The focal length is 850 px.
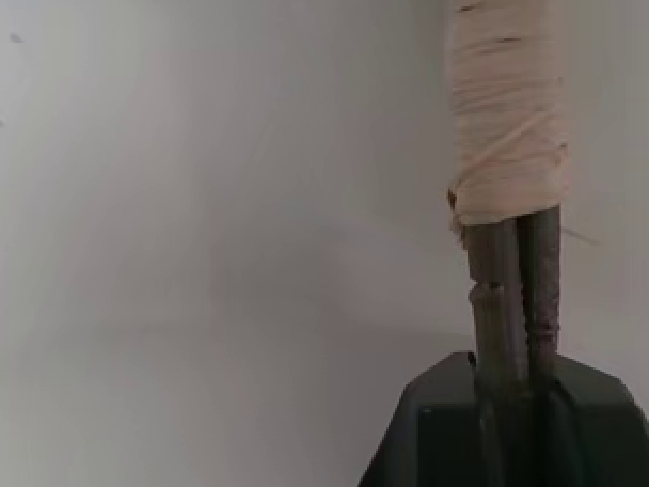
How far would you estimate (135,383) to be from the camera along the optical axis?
0.378 feet

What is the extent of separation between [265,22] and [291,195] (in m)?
0.023

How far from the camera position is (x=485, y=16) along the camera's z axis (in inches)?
3.22

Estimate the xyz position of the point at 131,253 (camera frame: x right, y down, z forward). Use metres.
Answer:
(-0.026, 0.002, 0.116)

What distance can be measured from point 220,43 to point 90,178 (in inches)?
0.98

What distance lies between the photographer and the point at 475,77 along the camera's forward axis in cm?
8.3

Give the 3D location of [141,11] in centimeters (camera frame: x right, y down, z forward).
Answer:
(-2.4, -3.0, 11.6)

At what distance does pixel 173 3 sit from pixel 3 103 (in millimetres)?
26

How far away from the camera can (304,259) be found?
0.114 m

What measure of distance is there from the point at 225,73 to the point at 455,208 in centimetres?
4.5

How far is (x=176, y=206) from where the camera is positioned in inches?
4.56

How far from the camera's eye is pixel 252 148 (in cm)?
11.5

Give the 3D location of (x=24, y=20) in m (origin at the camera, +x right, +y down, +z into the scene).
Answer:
(-0.039, -0.029, 0.118)

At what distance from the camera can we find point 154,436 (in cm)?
11.4

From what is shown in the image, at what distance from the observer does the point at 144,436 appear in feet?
0.376

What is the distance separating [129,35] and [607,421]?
0.261 ft

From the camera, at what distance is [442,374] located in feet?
0.289
